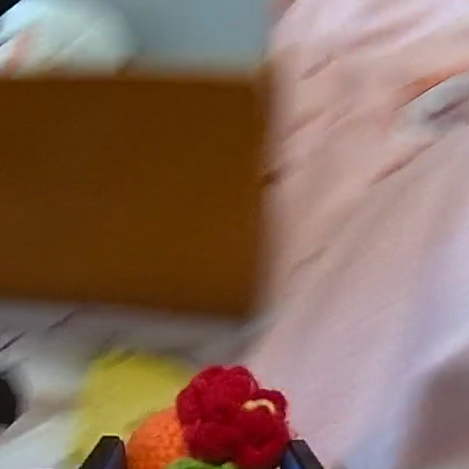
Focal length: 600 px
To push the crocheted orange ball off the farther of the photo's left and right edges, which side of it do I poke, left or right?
left
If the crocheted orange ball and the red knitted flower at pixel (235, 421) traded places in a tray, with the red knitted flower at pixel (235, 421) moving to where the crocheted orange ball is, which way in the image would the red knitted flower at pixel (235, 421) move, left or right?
left
